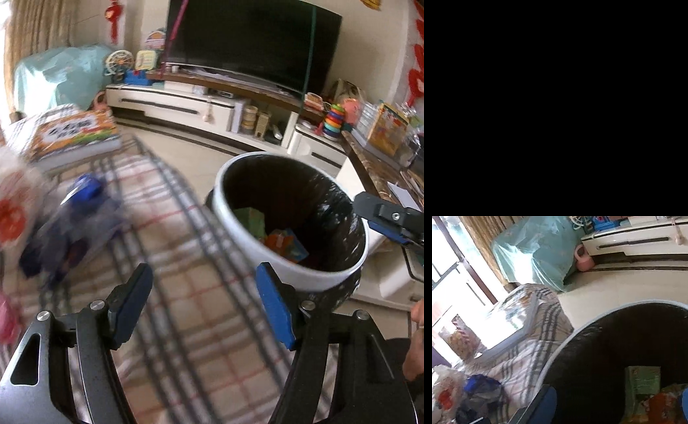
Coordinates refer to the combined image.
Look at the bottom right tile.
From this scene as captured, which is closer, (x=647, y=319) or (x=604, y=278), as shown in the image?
(x=647, y=319)

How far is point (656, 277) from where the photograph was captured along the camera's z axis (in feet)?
3.99

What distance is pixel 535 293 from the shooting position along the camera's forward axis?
1.969 feet

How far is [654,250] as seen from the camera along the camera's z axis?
4.182 ft

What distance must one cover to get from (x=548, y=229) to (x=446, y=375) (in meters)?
1.86

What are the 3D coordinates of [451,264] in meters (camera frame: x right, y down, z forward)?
(-2.196, -1.076, 3.543)

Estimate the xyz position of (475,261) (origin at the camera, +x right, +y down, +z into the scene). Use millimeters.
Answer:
(-1166, -760, 2520)

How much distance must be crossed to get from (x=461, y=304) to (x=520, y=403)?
13.200 ft

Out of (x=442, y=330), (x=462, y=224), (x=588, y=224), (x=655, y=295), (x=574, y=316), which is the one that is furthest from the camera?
(x=462, y=224)

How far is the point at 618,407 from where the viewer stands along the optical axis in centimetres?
28.8

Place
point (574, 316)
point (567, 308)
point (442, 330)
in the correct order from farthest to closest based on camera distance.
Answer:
point (567, 308), point (574, 316), point (442, 330)

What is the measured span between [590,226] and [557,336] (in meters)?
1.69

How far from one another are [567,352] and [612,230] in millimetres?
1469

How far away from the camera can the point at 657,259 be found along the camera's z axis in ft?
4.37

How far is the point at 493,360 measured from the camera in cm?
43.5

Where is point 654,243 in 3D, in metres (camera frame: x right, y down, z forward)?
(0.610, -0.540, 1.230)

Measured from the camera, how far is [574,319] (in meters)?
1.42

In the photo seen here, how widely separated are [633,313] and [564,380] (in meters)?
0.12

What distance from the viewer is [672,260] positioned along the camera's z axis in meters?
1.22

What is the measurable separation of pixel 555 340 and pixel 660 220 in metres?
1.20

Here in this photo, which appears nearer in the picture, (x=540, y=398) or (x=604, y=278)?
(x=540, y=398)

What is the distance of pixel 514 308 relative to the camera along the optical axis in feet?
1.75

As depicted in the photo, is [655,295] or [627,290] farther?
[627,290]
